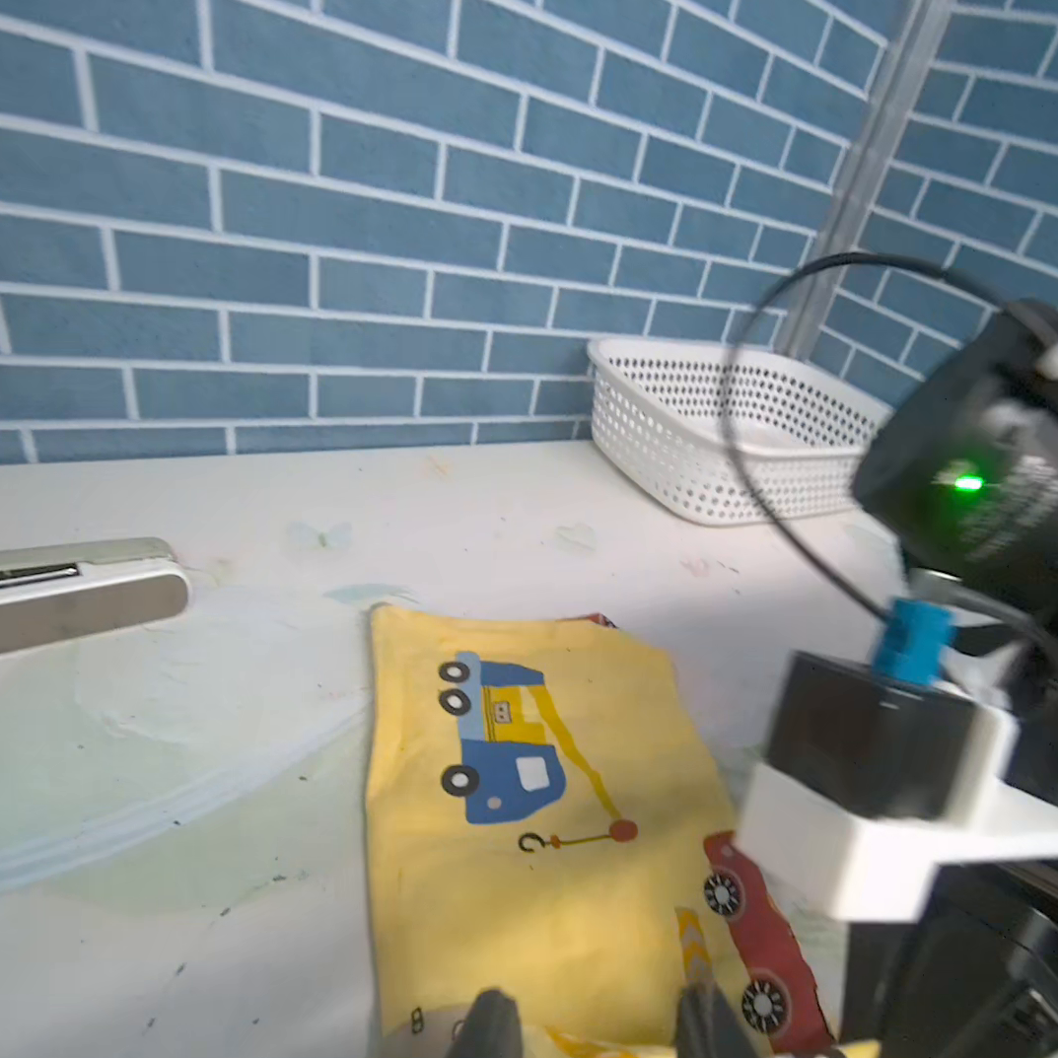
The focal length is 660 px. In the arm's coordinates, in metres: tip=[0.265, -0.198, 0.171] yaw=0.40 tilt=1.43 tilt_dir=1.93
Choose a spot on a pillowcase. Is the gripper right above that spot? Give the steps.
Pillowcase: pixel (541, 907)
Spot straight below the gripper: (575, 1035)
Error right in the image ≈ 0.020 m (measured parallel to the ground, though from here the point appears left of the landing spot)
Error up in the image ≈ 0.114 m
Image right, in the arm's axes = (cos(yaw), sin(yaw)) = (cos(0.40), sin(0.40)) = (0.921, 0.389)
Image up, in the arm's axes = (-sin(yaw), cos(yaw)) = (-0.389, 0.921)
Move = error right × image right + error up × image up = 0.020 × (0.921, 0.389) + 0.114 × (-0.389, 0.921) = (-0.026, 0.113) m
New position = tip + move = (0.265, -0.198) + (-0.026, 0.113) = (0.239, -0.085) m
Length of the move = √((-0.026)² + 0.113²) = 0.116 m
Lined up (within 0.02 m)? 0.116 ≥ 0.02, so no
